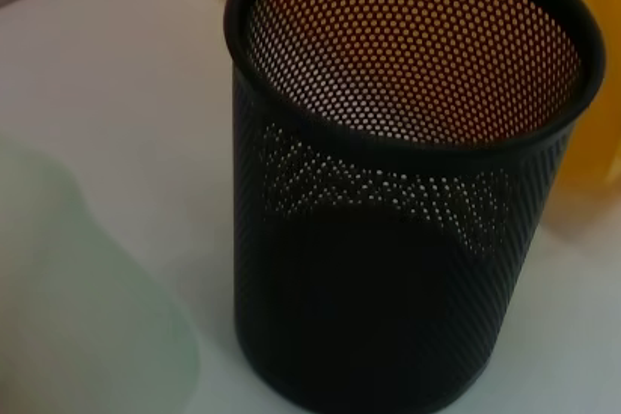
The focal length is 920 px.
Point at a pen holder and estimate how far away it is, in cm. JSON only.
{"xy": [418, 76], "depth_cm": 25.4}
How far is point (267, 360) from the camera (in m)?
0.255
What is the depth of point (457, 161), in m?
0.181
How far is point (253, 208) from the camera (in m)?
0.216
